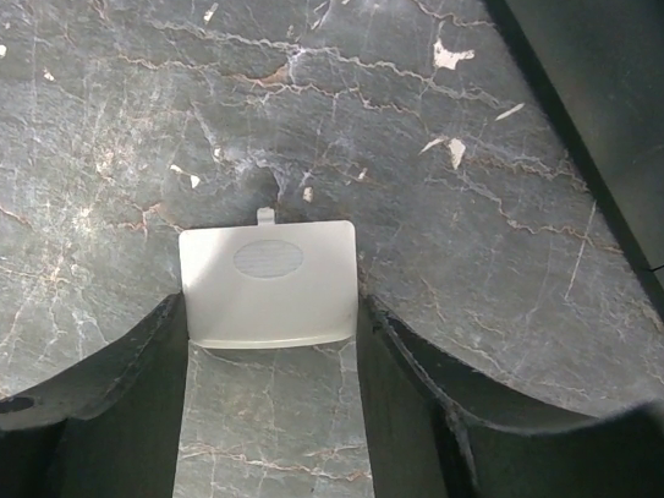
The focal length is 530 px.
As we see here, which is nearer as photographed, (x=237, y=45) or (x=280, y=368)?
(x=237, y=45)

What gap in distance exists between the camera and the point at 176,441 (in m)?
0.12

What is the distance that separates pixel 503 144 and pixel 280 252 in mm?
68

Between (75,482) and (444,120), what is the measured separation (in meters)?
0.12

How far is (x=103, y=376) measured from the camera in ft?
0.28

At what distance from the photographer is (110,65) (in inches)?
5.26

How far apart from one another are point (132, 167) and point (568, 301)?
0.13 m

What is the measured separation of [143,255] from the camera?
0.15 meters

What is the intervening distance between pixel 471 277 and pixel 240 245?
67mm

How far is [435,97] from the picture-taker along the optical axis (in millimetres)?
145

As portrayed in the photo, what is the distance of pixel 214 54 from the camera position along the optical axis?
0.14 metres

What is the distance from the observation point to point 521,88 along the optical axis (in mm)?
146

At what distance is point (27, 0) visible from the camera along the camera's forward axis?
128 mm

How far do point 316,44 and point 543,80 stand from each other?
0.06 m

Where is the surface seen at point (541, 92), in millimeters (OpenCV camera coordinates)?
(55, -41, 145)

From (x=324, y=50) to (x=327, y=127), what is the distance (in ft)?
0.07

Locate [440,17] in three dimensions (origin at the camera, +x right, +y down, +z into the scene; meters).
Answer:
(0.028, -0.060, 0.140)

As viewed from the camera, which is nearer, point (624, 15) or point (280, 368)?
point (624, 15)

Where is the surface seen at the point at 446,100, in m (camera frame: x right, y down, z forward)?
(0.030, -0.040, 0.145)

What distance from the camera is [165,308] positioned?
0.419 feet
